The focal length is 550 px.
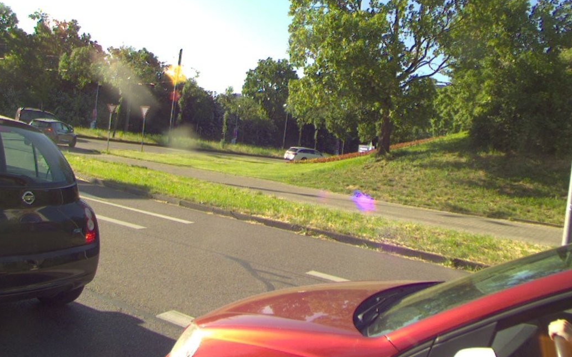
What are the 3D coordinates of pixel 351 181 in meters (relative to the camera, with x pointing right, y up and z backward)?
(2.55, -0.11, -22.07)

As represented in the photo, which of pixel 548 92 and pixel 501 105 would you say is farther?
pixel 501 105

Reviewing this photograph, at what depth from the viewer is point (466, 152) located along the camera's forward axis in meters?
22.7

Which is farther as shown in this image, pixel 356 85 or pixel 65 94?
pixel 65 94

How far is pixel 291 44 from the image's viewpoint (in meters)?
22.4

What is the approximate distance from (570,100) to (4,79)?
6813 cm

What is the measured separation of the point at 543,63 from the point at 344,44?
7.35 metres

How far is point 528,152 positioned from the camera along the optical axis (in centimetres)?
2110

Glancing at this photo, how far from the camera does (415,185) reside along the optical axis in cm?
2030

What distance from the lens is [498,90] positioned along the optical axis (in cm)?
2283

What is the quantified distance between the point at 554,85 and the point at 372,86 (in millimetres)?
6676

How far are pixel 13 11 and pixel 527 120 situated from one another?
72.4 metres

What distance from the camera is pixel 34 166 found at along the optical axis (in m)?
3.96

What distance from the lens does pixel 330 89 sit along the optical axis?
2031 cm

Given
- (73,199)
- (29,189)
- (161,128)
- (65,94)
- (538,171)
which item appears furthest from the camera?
(161,128)

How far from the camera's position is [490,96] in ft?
76.4

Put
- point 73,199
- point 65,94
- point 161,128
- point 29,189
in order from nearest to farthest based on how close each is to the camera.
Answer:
point 29,189, point 73,199, point 65,94, point 161,128

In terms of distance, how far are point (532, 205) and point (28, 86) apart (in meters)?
68.5

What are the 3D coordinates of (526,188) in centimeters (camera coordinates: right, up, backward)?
(770, -29, -1831)

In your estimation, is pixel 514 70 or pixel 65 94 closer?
pixel 514 70

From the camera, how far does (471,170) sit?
20.5 m

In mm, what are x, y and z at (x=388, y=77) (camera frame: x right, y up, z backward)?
(3722, 3568, -20256)

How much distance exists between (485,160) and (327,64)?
277 inches
